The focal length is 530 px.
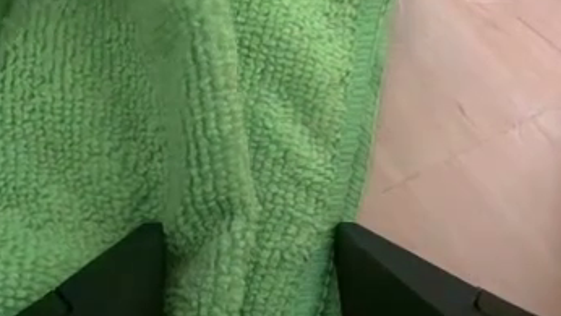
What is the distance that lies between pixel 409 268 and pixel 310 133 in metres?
0.03

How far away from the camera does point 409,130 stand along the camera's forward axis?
0.406 ft

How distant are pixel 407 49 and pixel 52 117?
0.09 m

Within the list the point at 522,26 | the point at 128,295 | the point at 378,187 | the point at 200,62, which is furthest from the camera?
the point at 522,26

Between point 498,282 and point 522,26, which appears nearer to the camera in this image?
point 498,282

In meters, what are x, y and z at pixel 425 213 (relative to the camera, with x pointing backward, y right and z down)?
(-0.115, 0.030, 0.011)

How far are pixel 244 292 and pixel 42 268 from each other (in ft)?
0.12

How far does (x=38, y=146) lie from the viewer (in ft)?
0.32

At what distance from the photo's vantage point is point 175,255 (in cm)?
9.4

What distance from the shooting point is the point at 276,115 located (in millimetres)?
106

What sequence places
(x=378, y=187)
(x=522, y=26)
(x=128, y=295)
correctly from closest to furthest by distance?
(x=128, y=295) < (x=378, y=187) < (x=522, y=26)

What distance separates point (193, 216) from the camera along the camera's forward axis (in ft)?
0.31

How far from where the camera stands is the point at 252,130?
0.341 feet

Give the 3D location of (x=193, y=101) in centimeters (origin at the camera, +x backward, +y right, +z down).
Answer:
(-9.5, -1.6, -1.0)

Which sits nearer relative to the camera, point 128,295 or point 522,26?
point 128,295

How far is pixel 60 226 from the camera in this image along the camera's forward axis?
9.3 centimetres

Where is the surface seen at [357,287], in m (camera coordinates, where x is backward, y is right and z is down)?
(-0.097, 0.013, 0.023)

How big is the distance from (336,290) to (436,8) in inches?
3.07

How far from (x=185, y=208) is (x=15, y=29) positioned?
53mm

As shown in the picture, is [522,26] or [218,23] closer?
[218,23]

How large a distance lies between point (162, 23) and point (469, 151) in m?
0.07

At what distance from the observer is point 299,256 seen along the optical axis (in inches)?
3.96

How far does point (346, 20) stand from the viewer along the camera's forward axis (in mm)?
118
